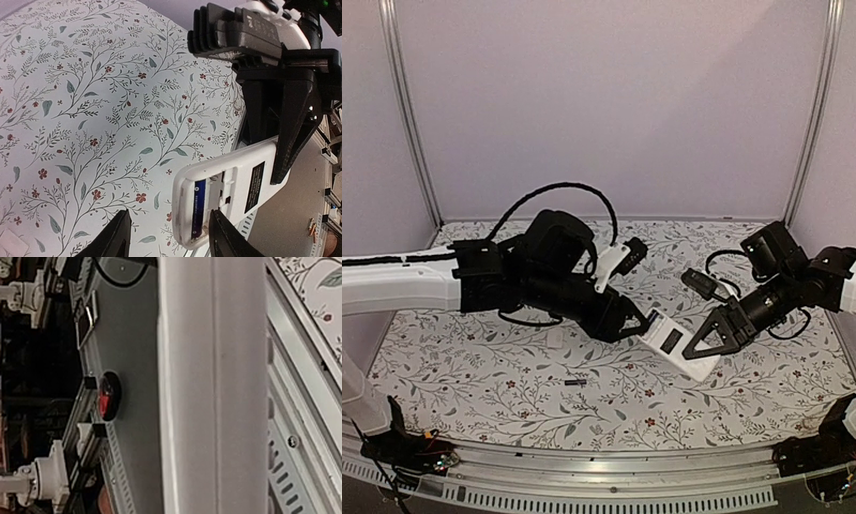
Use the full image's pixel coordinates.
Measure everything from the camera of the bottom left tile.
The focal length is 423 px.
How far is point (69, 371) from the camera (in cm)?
344.3
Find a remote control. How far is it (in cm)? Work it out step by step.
Location: (209, 356)
Edge pixels: (158, 383), (267, 381)
Span in the image = √((267 − 158)² + (383 − 381)²) = 109 px
Physical span ≈ 1.6 cm
Depth = focal length × physical span / span in the image = 423 × 1.6 / 109 = 6.2 cm
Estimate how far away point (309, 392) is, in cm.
34.7
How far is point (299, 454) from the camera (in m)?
0.349
